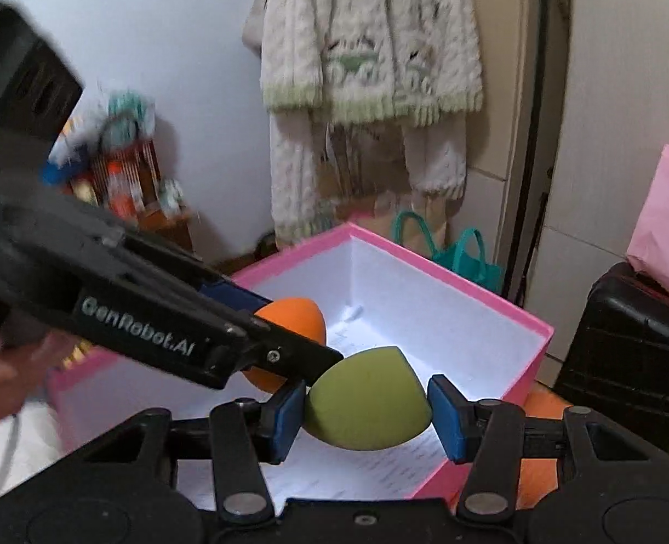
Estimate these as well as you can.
Depth reading at the green sponge at x=366, y=405? Answer in a sentence.
Answer: The green sponge at x=366, y=405 is at a depth of 0.133 m.
I'm trying to figure out how much farther back pixel x=562, y=118 is than pixel x=377, y=414. Any idea? Answer in a sentence.
Answer: Relative to the camera, pixel x=562, y=118 is deeper than pixel x=377, y=414 by 0.649 m.
Please report the distance between the lens and pixel x=618, y=344. Answer in a sentence.
Answer: The z-distance from the camera to pixel x=618, y=344 is 0.652 m.
Which object has the greater depth, pixel x=99, y=23 or pixel x=53, y=122? Answer in a sentence.
Answer: In terms of distance to the camera, between pixel x=99, y=23 and pixel x=53, y=122 the larger belongs to pixel x=99, y=23.
Is the distance from the camera to pixel x=326, y=394 greater than the distance to pixel x=447, y=464? Return a boolean.
Answer: False
How far do you reckon pixel x=377, y=414 is from pixel x=326, y=394? Answer in a sentence.
Answer: The direct distance between pixel x=377, y=414 and pixel x=326, y=394 works out to 0.019 m.
